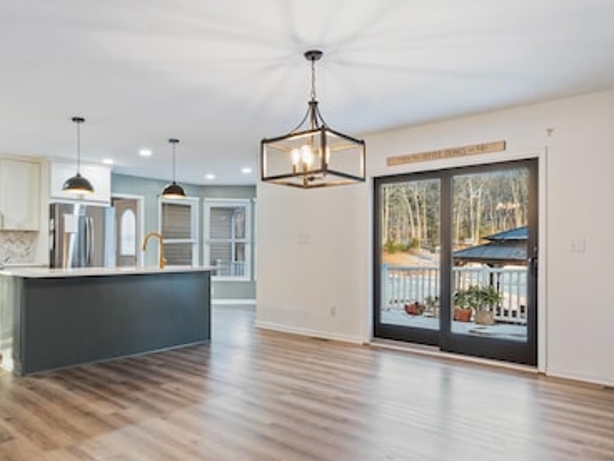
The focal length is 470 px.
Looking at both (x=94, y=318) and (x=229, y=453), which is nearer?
(x=229, y=453)

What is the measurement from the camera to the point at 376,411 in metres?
3.34

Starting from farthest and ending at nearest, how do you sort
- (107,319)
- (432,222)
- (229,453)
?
1. (432,222)
2. (107,319)
3. (229,453)

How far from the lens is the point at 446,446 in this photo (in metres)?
2.79

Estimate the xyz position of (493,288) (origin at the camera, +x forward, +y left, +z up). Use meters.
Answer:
(5.08, -1.92, -0.61)

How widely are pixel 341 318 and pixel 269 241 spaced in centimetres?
158

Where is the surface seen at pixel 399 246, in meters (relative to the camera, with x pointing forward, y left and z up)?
(5.72, -1.08, -0.20)

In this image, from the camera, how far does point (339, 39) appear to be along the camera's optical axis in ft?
10.4

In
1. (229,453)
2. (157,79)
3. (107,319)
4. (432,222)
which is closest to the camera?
(229,453)

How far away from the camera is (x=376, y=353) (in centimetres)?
526

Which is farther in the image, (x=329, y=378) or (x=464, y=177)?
(x=464, y=177)

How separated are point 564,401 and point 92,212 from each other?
21.5 ft

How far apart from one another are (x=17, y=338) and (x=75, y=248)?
10.2 ft

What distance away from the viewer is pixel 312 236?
628cm

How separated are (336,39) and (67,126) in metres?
3.47

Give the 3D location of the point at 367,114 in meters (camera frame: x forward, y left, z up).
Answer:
(4.97, -0.61, 1.18)

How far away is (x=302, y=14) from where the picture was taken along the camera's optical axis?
2837mm

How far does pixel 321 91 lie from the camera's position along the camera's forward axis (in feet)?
13.9

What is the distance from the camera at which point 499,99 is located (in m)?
4.56

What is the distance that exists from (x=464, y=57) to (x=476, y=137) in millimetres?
1638

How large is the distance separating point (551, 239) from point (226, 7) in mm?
3555

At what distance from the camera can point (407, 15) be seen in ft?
9.51

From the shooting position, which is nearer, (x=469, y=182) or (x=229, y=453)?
(x=229, y=453)
